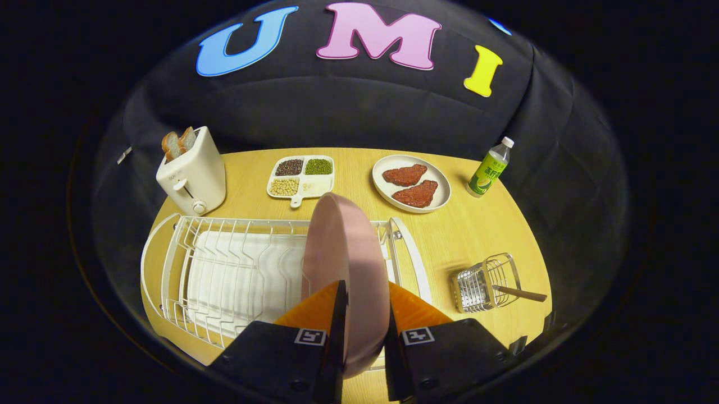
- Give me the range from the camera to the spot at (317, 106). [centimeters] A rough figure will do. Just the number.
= 45
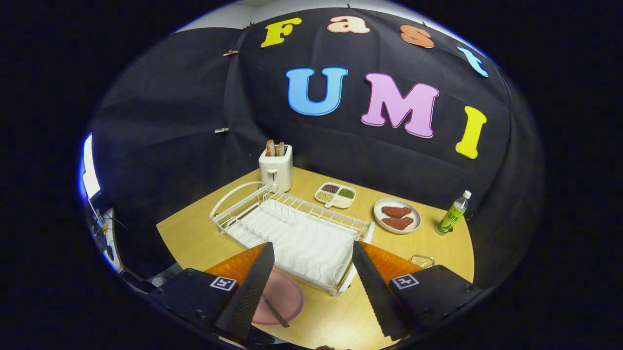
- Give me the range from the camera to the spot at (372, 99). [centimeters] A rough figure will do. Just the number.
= 60
